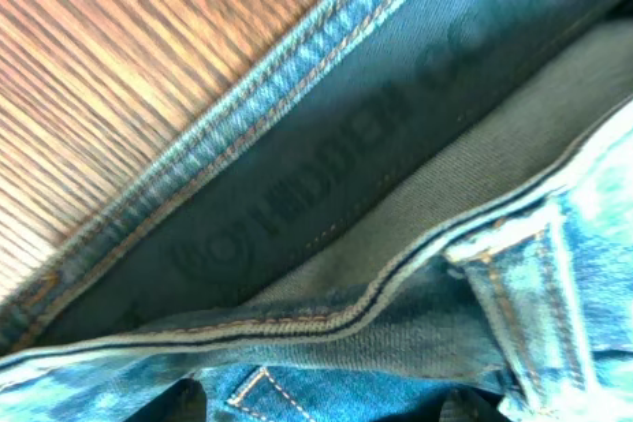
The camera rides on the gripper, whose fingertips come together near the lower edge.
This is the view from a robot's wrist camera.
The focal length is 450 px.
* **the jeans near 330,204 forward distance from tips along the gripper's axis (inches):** 1.1
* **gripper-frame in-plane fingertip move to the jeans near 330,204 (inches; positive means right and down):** [0.1, -1.4]
